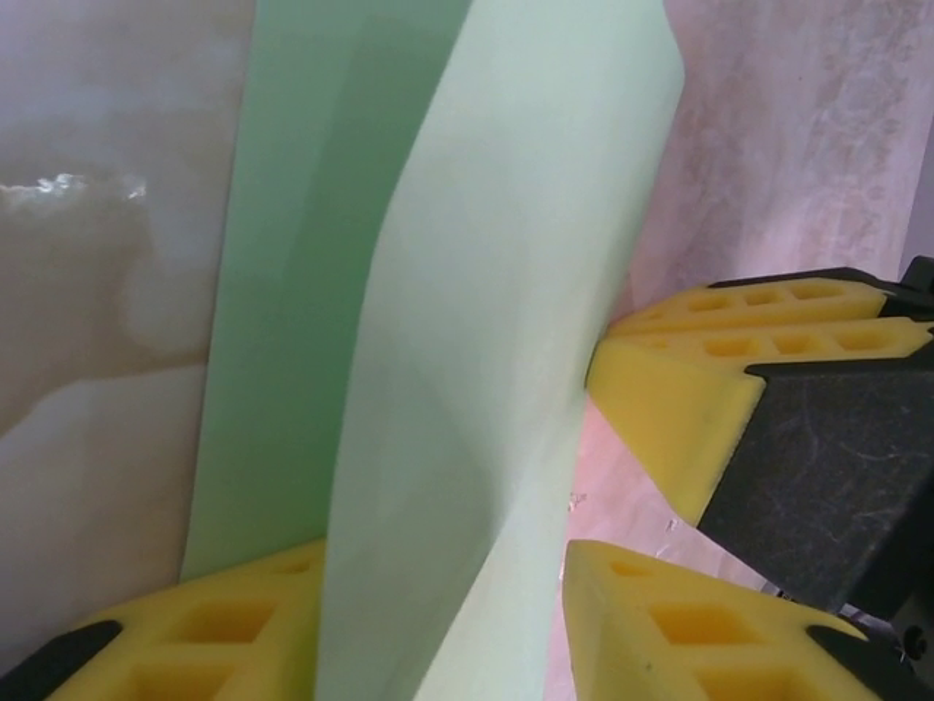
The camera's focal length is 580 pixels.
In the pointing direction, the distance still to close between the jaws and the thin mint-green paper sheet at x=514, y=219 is 3 centimetres.
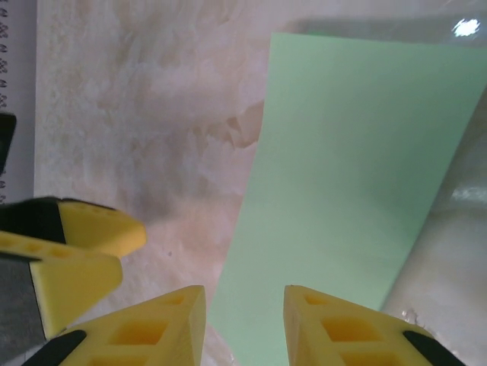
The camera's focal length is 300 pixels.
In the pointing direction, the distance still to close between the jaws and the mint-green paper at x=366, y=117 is 7 centimetres.
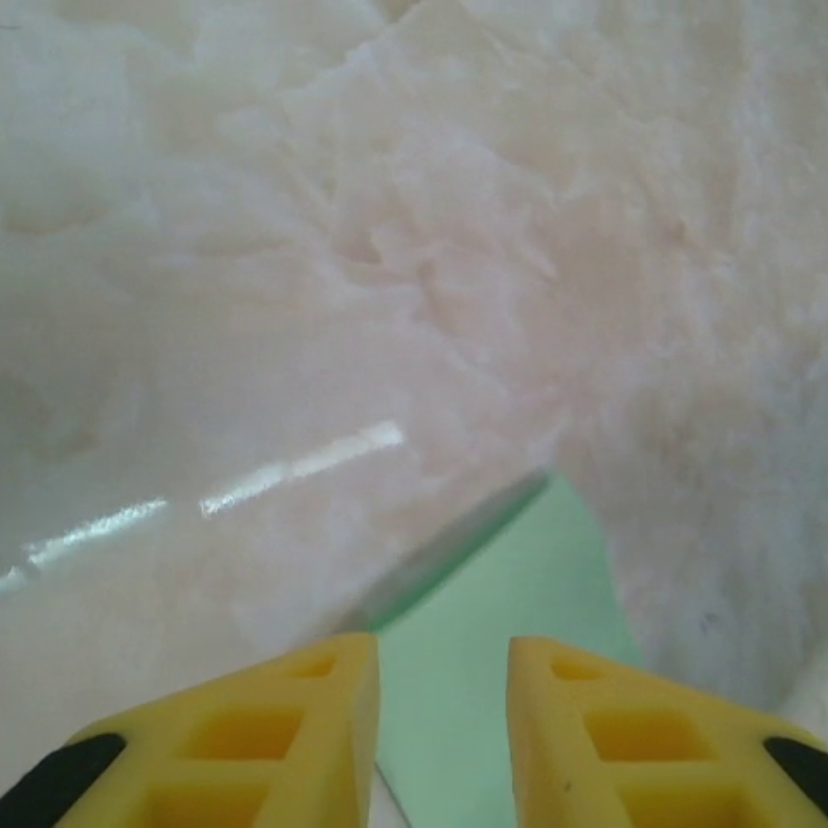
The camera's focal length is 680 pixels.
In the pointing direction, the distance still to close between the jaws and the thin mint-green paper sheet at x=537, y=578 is 9 centimetres.
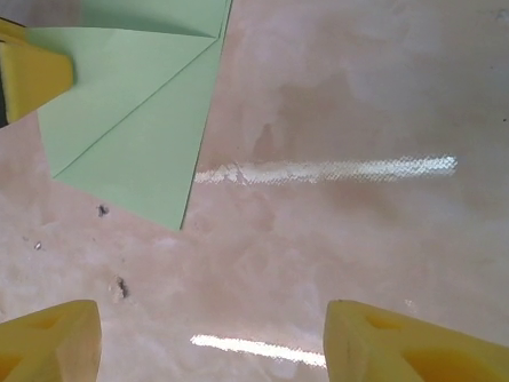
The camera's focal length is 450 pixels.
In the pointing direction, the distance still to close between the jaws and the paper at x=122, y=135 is 14 centimetres.
